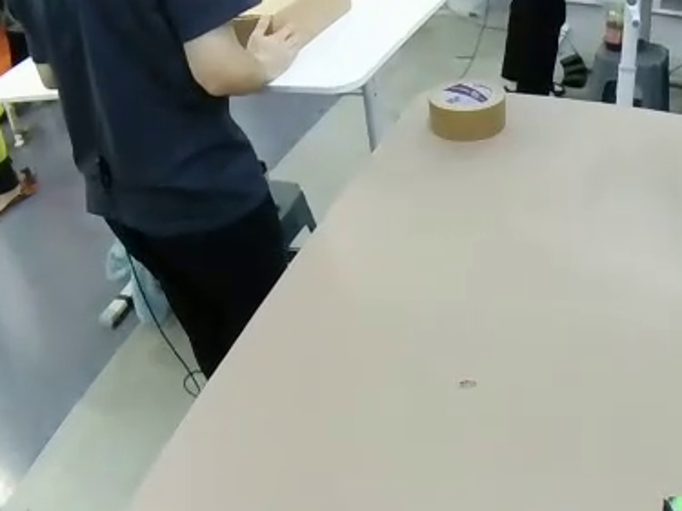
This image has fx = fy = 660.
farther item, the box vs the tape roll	the box
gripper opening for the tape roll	4.2 inches
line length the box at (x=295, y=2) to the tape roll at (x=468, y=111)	23.5 inches
